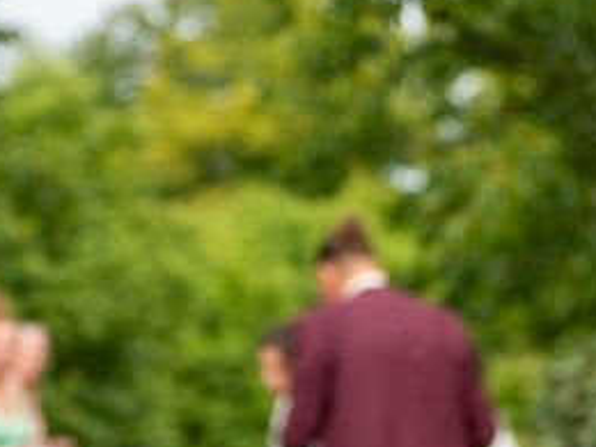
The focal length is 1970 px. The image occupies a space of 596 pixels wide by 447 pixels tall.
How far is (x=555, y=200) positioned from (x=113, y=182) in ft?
24.7

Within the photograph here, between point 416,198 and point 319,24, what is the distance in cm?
112

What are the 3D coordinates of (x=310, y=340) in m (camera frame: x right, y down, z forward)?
(0.04, 0.41, 6.95)

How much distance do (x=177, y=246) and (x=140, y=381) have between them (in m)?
3.65

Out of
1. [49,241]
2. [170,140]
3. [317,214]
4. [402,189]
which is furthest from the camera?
[170,140]

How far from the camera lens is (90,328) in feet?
59.7

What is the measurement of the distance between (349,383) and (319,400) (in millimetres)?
133

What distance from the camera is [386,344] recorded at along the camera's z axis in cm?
684

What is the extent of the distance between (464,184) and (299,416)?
8.55 ft

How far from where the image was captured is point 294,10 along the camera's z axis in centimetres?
1056

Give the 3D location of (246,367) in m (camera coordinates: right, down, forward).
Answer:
(-0.78, 2.17, 29.58)

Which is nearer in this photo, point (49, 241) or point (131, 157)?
point (49, 241)

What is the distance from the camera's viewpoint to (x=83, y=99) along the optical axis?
14.4 meters

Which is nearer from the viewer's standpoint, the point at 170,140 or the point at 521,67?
the point at 521,67

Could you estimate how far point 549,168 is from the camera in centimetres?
905

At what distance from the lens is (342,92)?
10.3 metres

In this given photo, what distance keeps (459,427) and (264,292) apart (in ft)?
77.3

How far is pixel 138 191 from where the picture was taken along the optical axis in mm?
22585

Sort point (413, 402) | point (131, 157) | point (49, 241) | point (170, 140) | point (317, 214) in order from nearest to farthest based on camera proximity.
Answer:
point (413, 402) < point (49, 241) < point (131, 157) < point (317, 214) < point (170, 140)

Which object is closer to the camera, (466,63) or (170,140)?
(466,63)

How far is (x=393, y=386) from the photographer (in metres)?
6.82

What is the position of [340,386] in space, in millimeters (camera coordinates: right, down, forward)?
(148, 568, 6868)

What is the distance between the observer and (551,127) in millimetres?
9886
